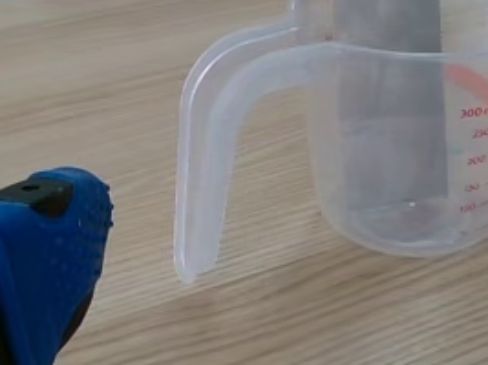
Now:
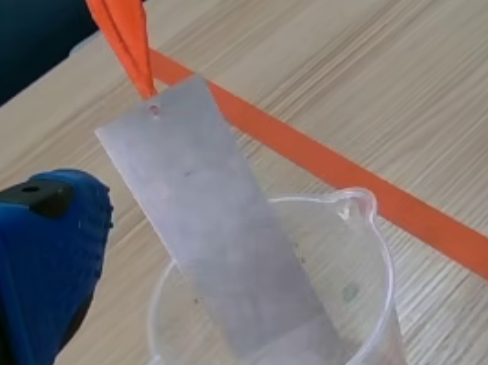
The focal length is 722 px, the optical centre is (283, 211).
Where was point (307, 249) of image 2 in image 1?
[455, 33]
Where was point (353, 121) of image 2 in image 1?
hidden
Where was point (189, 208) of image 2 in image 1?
out of view
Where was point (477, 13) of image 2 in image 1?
out of view
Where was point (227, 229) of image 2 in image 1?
out of view
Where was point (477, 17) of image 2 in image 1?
out of view
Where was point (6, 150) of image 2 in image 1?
out of view
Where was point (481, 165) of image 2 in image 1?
out of view
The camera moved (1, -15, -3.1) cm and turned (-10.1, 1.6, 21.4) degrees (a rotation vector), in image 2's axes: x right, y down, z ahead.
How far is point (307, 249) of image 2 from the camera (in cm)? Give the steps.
In image 1: (455, 33)
Lens distortion: small
Corrected for the turn = (455, 33) rotated by (10.1, -1.6, -21.4) degrees = (339, -157)
Shift in y = -157 - 249 = -406 px
Pixels from centre = -157 - 211 = -368 px
Depth = (focal length * move down - pixels from centre * move ahead) / shift = (722 * (-15) - (-368) * (-3.1)) / (-406) = (-10830 - 1140.8) / (-406) = -11970.8 / (-406) = 29.5 cm
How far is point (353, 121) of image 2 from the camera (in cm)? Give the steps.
In image 1: hidden, so can't triangulate
Depth by eye: about 43.3 cm
